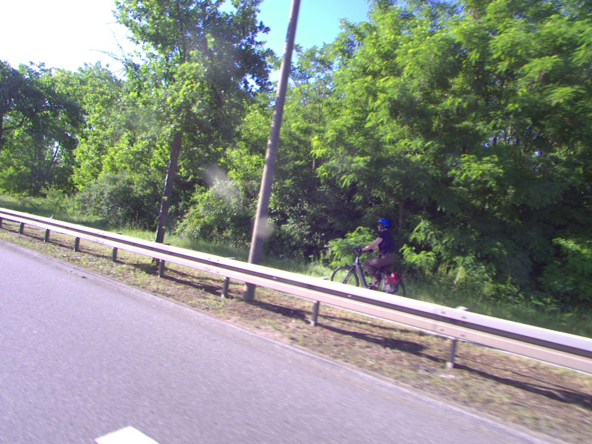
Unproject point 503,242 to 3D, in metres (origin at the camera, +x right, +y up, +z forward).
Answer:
(6.14, -0.60, 10.65)

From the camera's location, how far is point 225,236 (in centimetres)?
1594

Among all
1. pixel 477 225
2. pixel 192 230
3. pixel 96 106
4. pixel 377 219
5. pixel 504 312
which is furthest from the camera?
pixel 192 230

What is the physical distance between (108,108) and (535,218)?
13303mm

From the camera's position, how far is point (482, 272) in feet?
30.3

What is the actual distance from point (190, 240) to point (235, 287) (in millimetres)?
7411

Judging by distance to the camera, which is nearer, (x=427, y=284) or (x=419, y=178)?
(x=419, y=178)

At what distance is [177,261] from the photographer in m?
7.00

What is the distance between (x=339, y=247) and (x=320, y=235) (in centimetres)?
294

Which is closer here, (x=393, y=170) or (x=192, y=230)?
(x=393, y=170)

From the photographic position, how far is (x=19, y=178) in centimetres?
3904

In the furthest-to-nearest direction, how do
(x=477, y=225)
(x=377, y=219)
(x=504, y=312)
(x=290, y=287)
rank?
(x=377, y=219)
(x=477, y=225)
(x=504, y=312)
(x=290, y=287)

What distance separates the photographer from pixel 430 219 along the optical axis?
44.5 ft

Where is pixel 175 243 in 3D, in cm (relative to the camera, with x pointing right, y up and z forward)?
(-503, -86, 1541)

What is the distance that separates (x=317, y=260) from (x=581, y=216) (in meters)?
8.49

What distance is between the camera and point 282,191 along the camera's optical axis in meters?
12.9

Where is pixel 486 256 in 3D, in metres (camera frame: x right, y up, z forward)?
(5.88, -1.04, 11.06)

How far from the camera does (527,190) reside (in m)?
9.50

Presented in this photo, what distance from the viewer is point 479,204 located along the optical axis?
11.5 meters

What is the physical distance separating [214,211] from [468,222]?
9264 millimetres

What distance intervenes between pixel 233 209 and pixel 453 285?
363 inches

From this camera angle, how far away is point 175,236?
17687 millimetres
